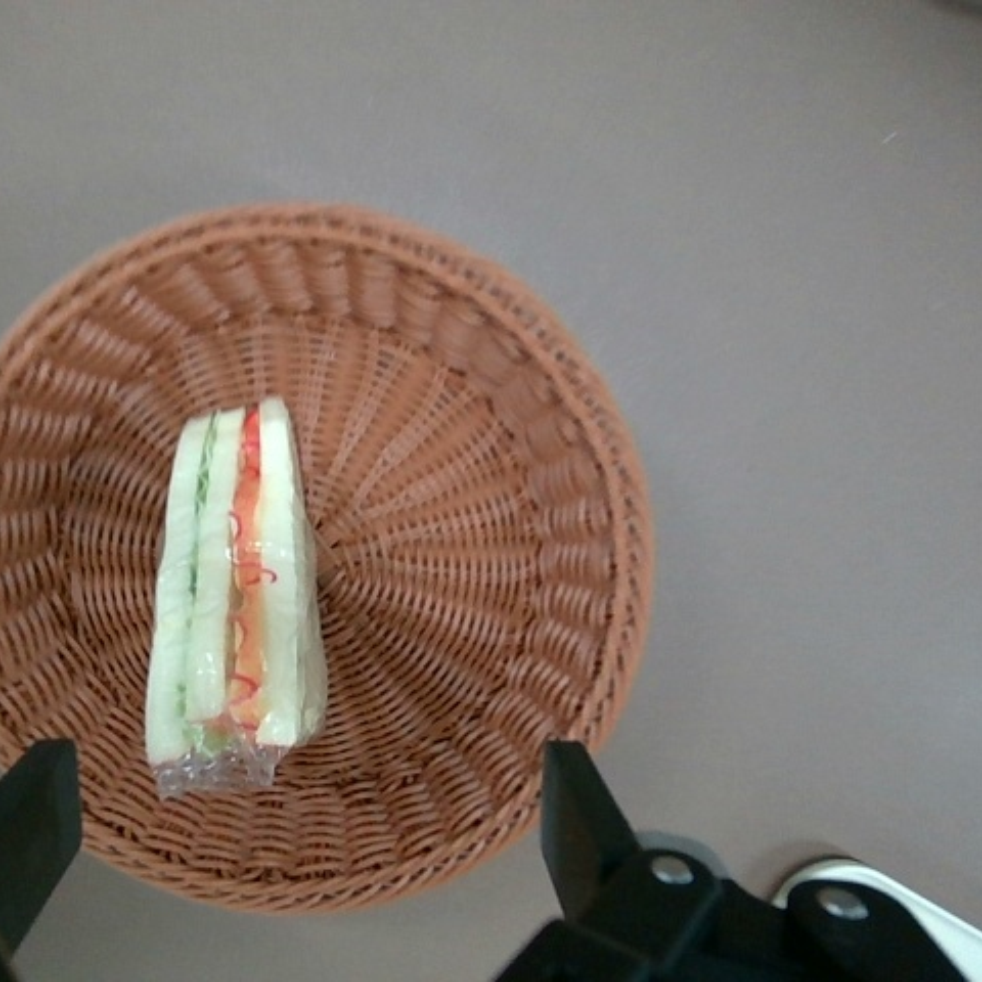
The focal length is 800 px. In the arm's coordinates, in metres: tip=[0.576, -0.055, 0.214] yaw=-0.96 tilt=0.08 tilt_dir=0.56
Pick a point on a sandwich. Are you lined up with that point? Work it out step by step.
Sandwich: pixel (234, 596)
Where the gripper would land: (345, 578)
Offset right in the image ≈ -0.036 m
Offset up in the image ≈ 0.009 m (as if seen from straight overhead; perspective puts the point's pixel below the landing spot)
Image right, in the arm's axes = (cos(yaw), sin(yaw)) = (cos(-0.96), sin(-0.96)) = (0.574, -0.819)
Image up, in the arm's axes = (-sin(yaw), cos(yaw)) = (0.819, 0.574)
Move = offset right × image right + offset up × image up = -0.036 × (0.574, -0.819) + 0.009 × (0.819, 0.574) = (-0.013, 0.035) m
Target = tip + move = (0.576, -0.055) + (-0.013, 0.035) = (0.563, -0.020) m
Length of the move = √((-0.013)² + 0.035²) = 0.037 m
Lined up (within 0.02 m)? 0.037 ≥ 0.02, so no
